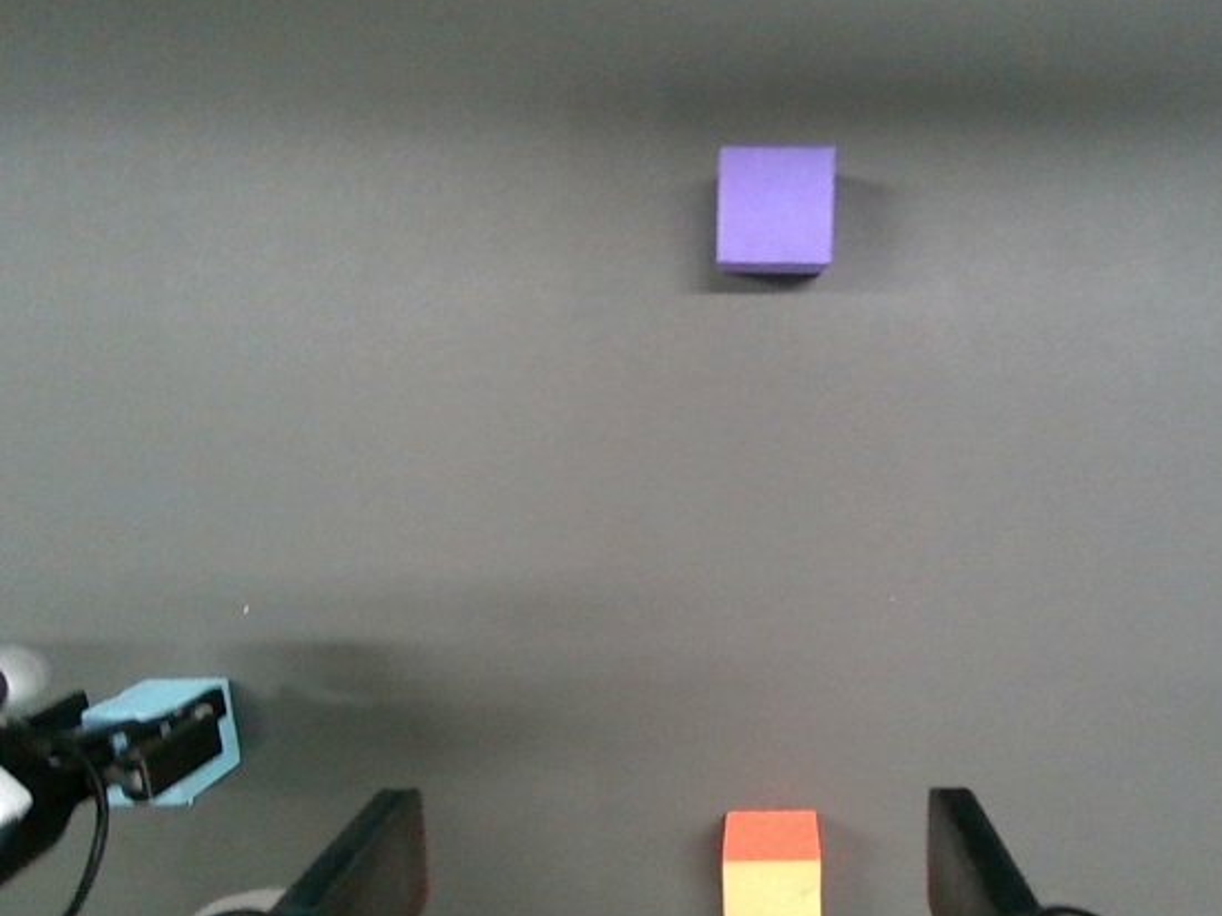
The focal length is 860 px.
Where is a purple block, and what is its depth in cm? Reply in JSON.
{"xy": [777, 189], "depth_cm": 45.7}
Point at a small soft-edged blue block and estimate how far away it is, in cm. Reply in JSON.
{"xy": [149, 699], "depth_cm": 54.3}
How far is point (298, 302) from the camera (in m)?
0.537
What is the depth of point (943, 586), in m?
0.549
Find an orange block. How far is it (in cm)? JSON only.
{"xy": [770, 866], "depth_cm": 52.8}
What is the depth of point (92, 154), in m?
0.527
